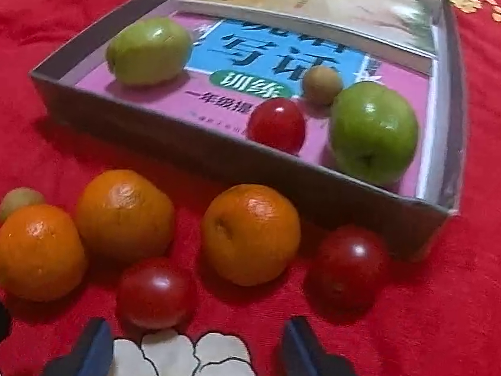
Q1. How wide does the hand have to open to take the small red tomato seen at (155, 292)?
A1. Something like 3.0cm.

